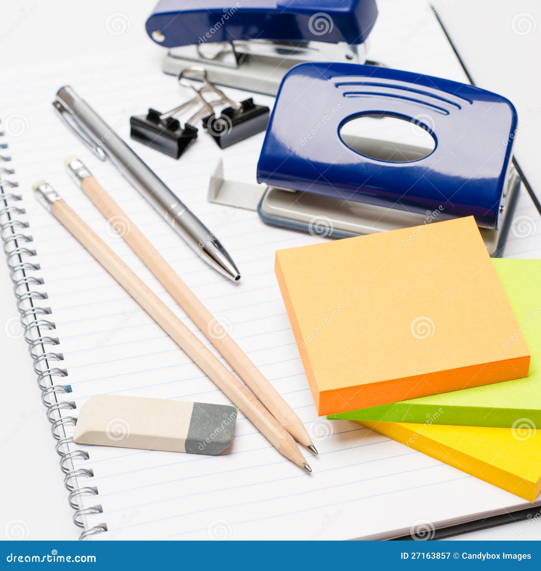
* **range the spot at pixel (344, 424) to the wooden pencil @ (190, 302) (centimeters):** 8
* **the silver ballpoint pen or the white and grey eraser farther away:** silver ballpoint pen
* **point-to-point distance the white and grey eraser @ (155, 424)–the silver ballpoint pen @ (141, 180) (centimeters):** 12
